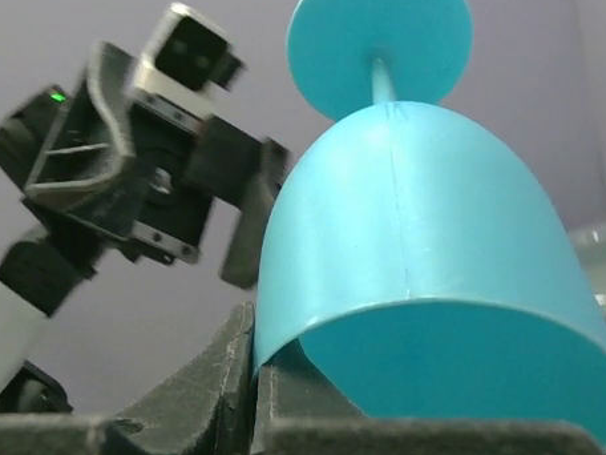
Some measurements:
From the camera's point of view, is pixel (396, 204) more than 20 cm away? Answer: No
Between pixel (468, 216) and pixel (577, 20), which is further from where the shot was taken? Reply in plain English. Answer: Pixel (577, 20) sits farther back.
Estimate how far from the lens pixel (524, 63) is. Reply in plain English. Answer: Somewhere near 85.5 cm.
